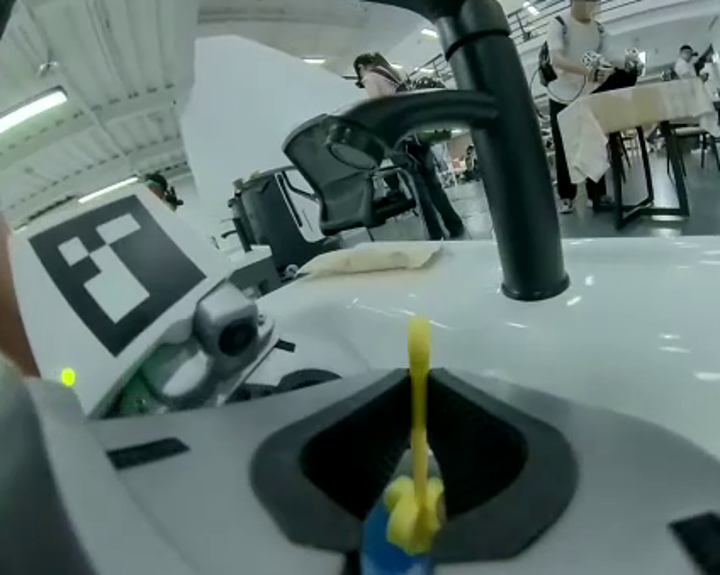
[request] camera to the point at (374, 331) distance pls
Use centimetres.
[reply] About 19.9 cm from the camera.
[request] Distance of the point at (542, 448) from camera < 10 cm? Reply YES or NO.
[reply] YES
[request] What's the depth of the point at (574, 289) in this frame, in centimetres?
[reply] It's about 12.0 cm away.
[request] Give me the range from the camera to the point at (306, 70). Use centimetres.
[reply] About 339.7 cm.
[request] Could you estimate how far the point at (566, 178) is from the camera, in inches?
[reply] Looks like 51.6 in.
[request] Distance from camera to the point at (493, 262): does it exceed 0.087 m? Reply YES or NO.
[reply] YES
